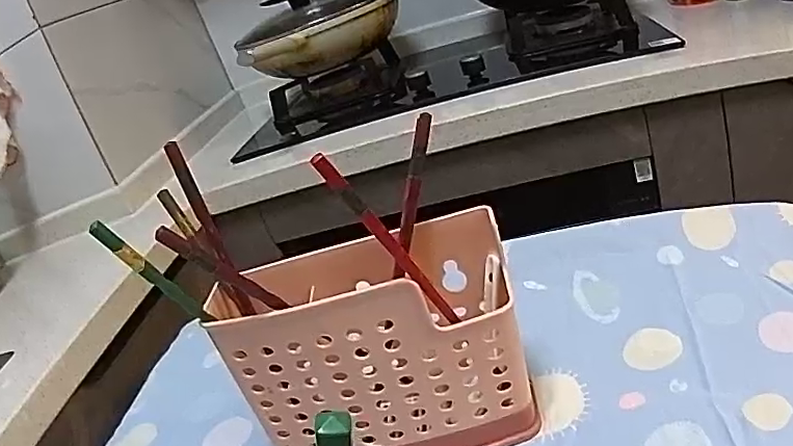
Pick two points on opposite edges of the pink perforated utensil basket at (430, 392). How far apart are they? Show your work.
Real span ≈ 17.9 cm
Edge pixels: (243, 393), (517, 320)
Span in pixels = sqrt((517 - 243)^2 + (393 - 320)^2) = 284 px
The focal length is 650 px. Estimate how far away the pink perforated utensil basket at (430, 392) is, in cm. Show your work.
Depth = focal length * real span / span in pixels = 650 * 17.9 / 284 = 41.0 cm
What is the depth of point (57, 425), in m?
0.646
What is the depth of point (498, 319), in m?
0.367
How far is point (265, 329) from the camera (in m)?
0.379
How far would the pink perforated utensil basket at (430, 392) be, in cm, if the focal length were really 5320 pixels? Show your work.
Depth = focal length * real span / span in pixels = 5320 * 17.9 / 284 = 335.3 cm
